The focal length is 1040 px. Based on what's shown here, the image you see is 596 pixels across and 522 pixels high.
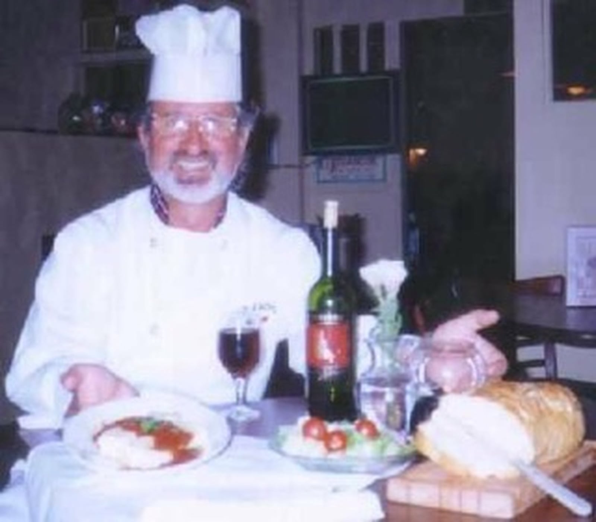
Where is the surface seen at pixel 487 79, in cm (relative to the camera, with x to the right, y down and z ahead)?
(131, -126, 720)

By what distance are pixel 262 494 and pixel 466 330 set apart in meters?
0.62

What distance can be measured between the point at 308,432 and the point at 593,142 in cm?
436

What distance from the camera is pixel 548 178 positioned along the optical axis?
5.70 m

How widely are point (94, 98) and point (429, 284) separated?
268 centimetres

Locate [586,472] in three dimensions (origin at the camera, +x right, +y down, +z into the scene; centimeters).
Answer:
(44, 32, 158)

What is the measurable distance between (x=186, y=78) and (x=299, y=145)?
4922 mm

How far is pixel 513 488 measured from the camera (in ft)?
4.57

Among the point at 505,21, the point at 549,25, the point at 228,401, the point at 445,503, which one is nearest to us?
the point at 445,503

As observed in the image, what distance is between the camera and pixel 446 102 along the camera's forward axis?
7332 mm

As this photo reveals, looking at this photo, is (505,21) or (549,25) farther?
(505,21)

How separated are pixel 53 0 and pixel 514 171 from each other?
3599 mm

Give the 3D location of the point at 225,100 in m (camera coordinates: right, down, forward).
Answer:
(-0.18, -0.39, 2.55)

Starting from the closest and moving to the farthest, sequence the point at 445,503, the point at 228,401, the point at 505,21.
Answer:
1. the point at 445,503
2. the point at 228,401
3. the point at 505,21

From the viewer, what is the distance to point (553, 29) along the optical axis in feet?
18.3

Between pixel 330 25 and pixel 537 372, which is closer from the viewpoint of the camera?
pixel 537 372

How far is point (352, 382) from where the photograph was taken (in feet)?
6.43

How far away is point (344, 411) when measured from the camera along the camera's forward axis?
6.40 feet

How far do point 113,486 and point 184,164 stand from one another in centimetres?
110

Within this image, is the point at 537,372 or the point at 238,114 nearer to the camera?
the point at 238,114

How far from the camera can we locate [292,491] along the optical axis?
4.91 feet

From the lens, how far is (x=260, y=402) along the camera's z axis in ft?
6.98

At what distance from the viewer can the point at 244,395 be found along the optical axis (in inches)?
82.7
